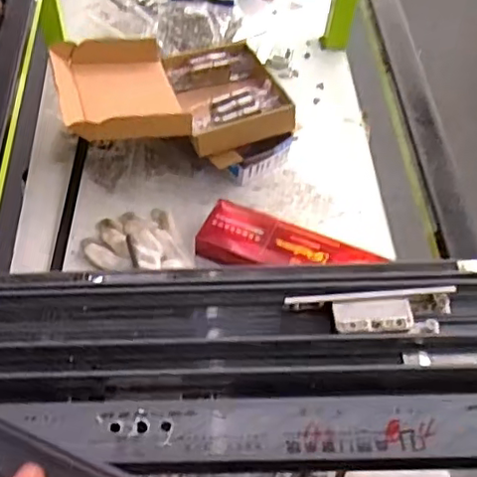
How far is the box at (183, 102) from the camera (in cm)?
103.9
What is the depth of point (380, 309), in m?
0.566
